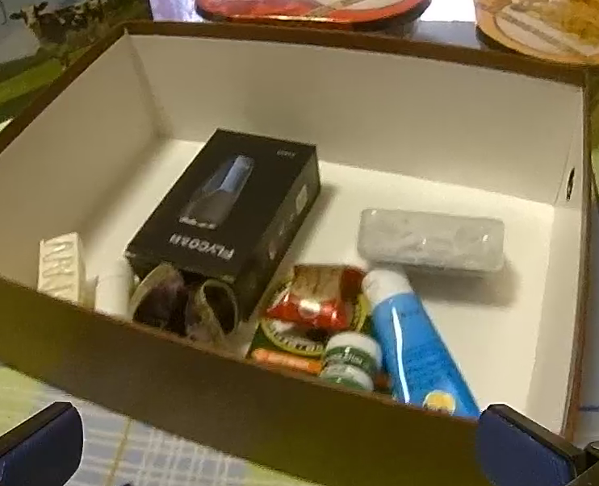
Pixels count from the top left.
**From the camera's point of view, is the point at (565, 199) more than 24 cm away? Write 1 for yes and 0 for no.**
1

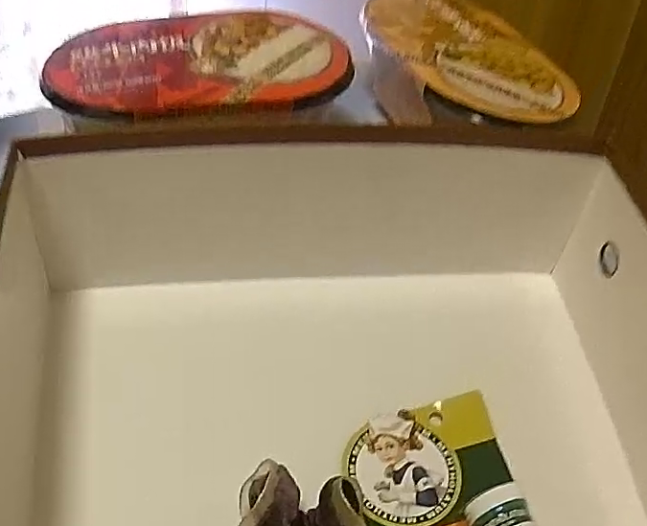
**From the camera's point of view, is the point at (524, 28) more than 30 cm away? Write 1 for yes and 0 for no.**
1

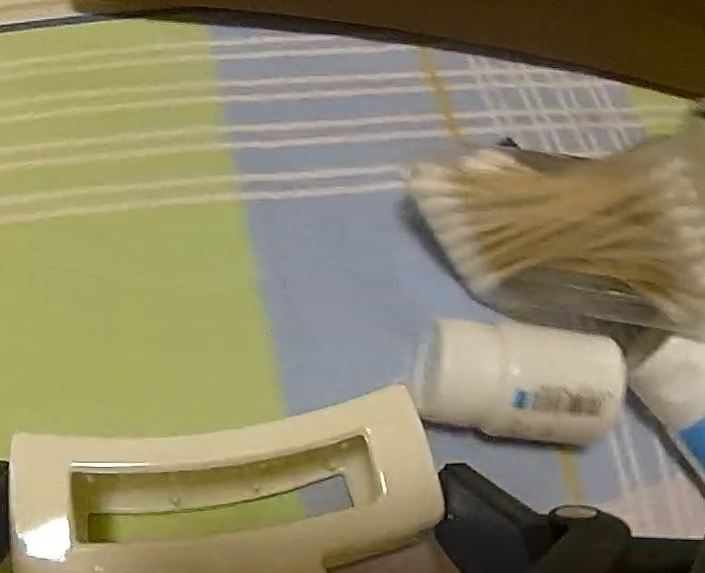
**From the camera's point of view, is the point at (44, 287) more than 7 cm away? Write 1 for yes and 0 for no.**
1

